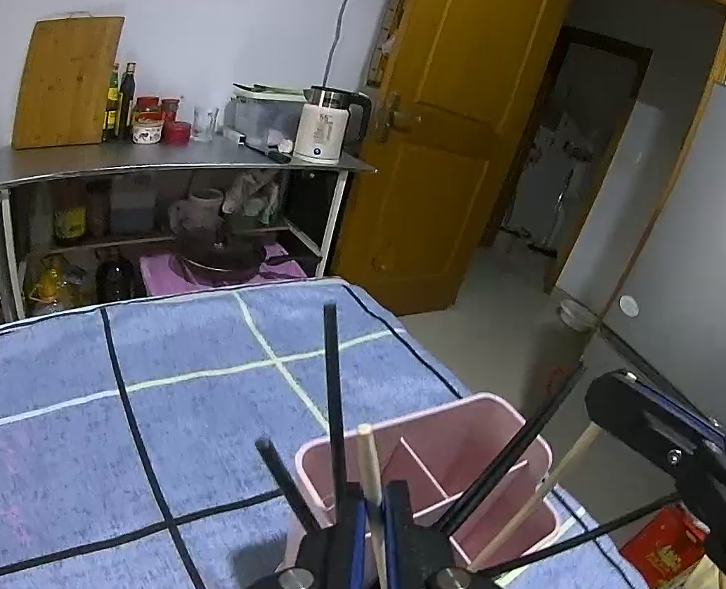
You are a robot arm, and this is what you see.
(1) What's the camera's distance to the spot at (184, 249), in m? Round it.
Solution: Somewhere near 1.34 meters.
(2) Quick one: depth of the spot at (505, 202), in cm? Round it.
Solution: 326 centimeters.
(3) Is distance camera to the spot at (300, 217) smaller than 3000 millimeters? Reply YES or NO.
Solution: YES
